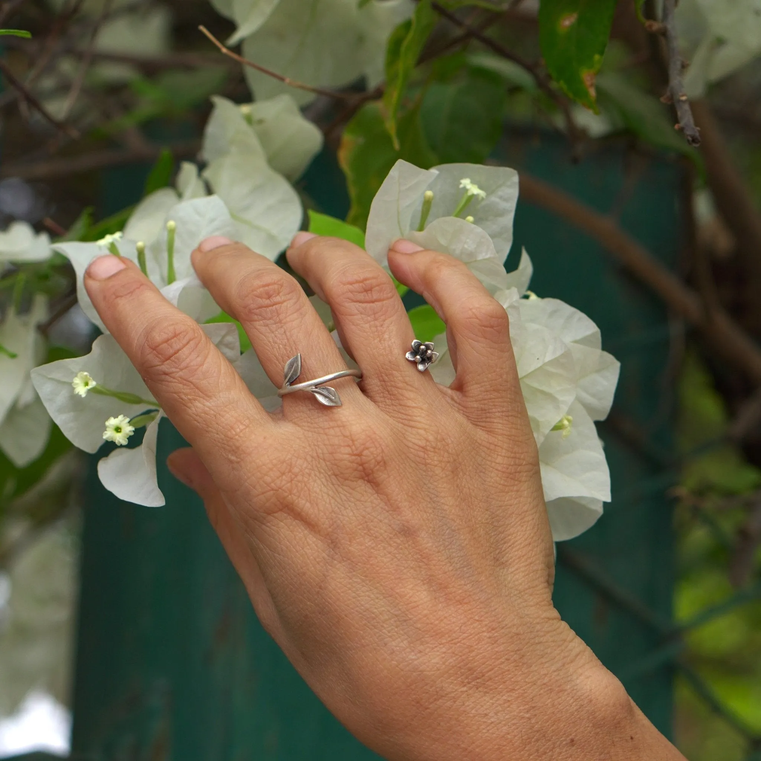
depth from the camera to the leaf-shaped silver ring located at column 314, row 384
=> 11.4 inches
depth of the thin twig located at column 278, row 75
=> 14.6 inches
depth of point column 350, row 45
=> 15.2 inches
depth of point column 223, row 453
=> 11.3 inches
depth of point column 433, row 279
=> 12.1 inches
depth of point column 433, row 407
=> 11.8 inches
